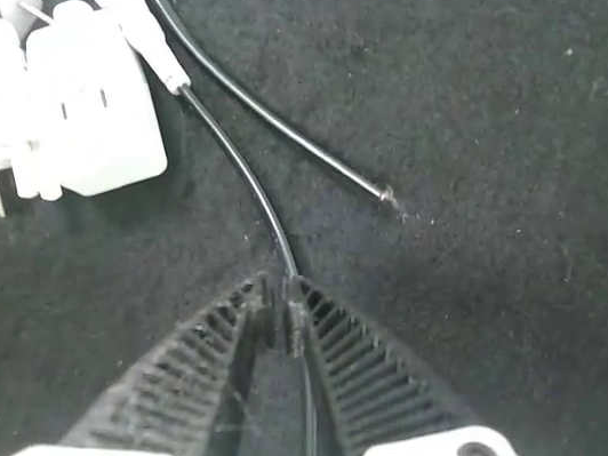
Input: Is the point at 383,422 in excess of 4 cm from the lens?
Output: Yep
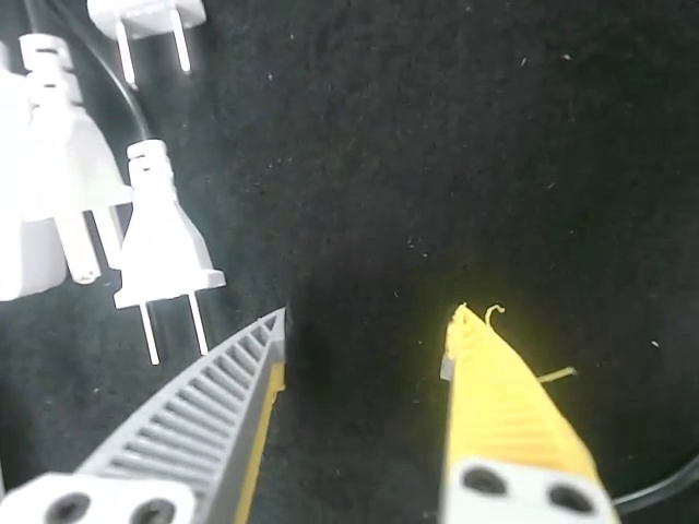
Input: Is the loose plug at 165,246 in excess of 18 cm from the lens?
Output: Nope
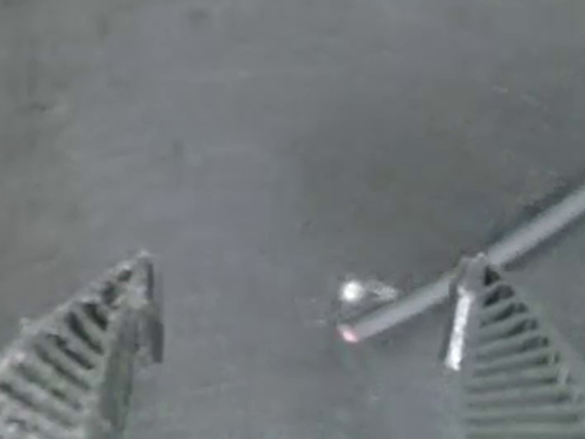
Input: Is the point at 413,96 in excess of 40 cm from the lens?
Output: Nope
